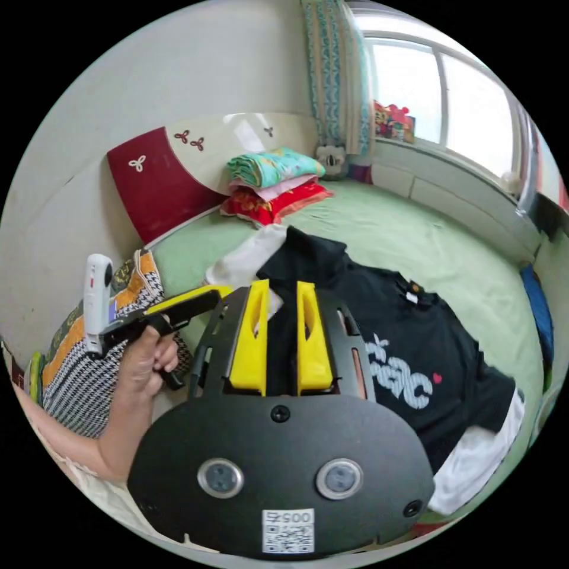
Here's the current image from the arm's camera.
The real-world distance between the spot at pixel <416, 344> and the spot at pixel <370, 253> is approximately 36.8 centimeters.
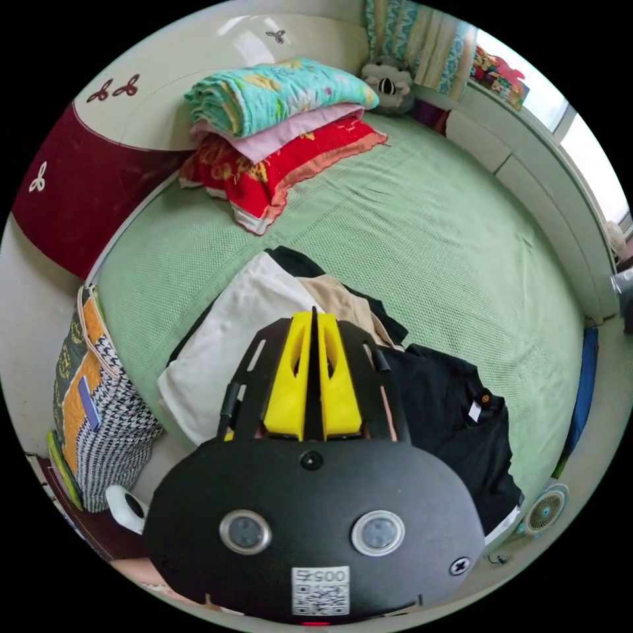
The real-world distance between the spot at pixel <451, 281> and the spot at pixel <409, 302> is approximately 14.2 centimeters.
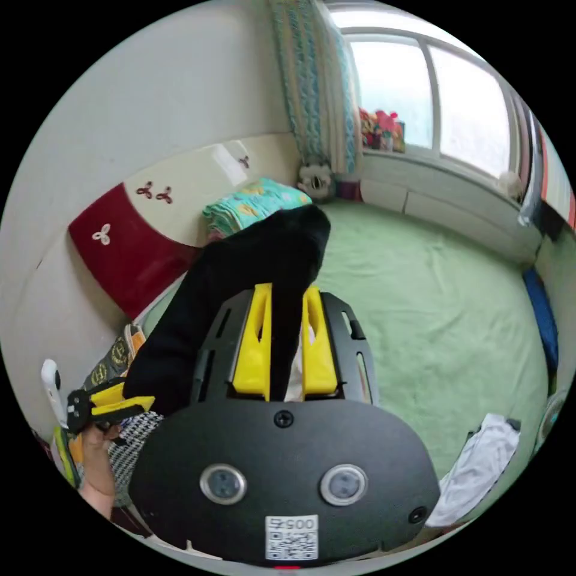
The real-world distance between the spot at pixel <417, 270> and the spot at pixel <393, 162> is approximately 89.6 centimeters.
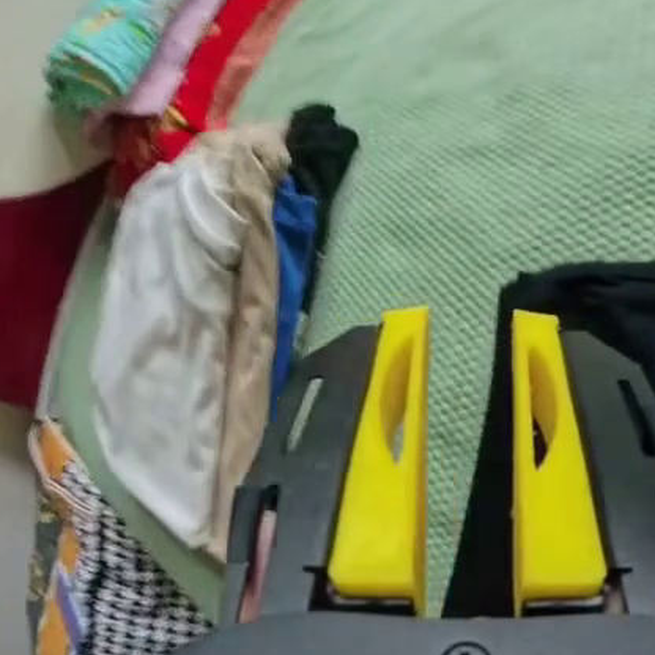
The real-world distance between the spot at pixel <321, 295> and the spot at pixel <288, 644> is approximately 32.1 centimeters.
